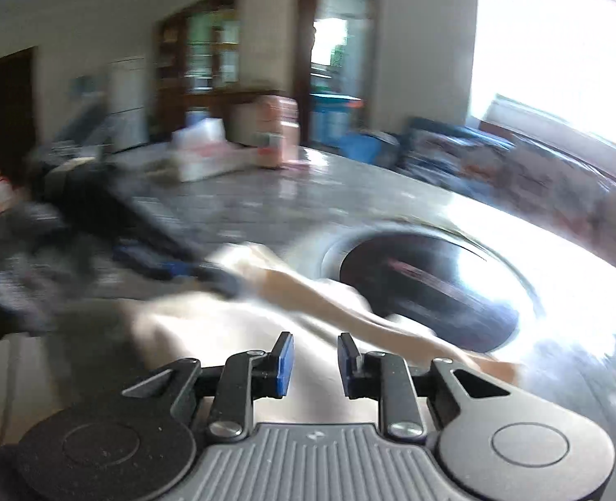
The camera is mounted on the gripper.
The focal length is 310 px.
How much farther away does the point at (168, 112) sit than the point at (241, 197)? 334.1 cm
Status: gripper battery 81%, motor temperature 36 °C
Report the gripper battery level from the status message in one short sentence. The gripper battery is at 81%.
Say whether the point at (424, 37) is located less than 100 cm from the camera that shot this. Write 1 for yes and 0 for no. 0
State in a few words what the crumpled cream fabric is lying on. A dark, glossy countertop
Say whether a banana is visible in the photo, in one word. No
Which is the more faraway one, the cream garment at pixel (315, 302) or the point at (212, 423)? the cream garment at pixel (315, 302)
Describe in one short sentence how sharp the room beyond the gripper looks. The room beyond the gripper looks blurry.
Depth estimate for the point at (447, 159), please. 162.6 cm
